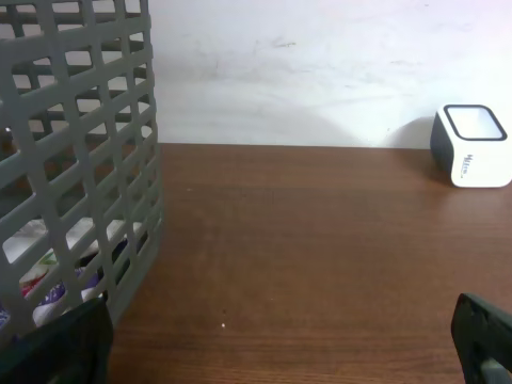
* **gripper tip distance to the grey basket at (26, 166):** 140 millimeters
